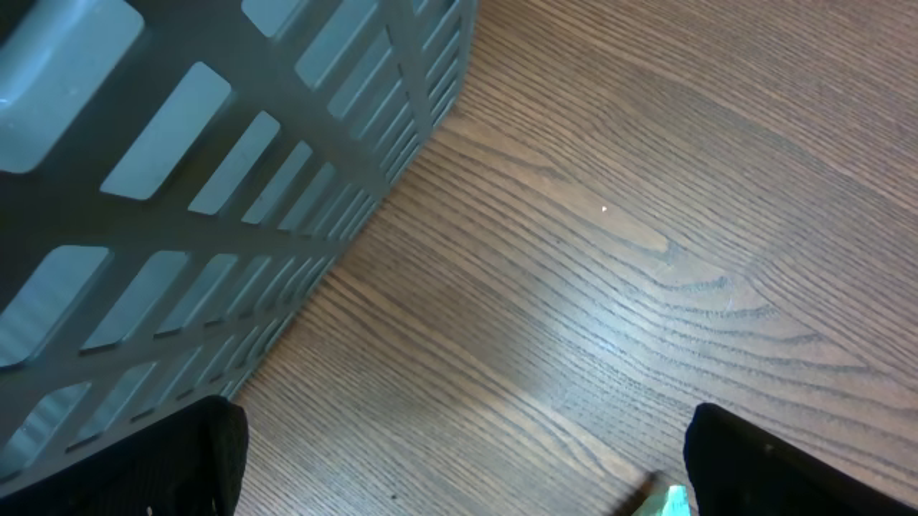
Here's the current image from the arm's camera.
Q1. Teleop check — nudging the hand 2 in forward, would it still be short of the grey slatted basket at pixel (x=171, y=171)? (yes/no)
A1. no

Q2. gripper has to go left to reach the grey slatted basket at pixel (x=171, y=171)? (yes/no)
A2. yes

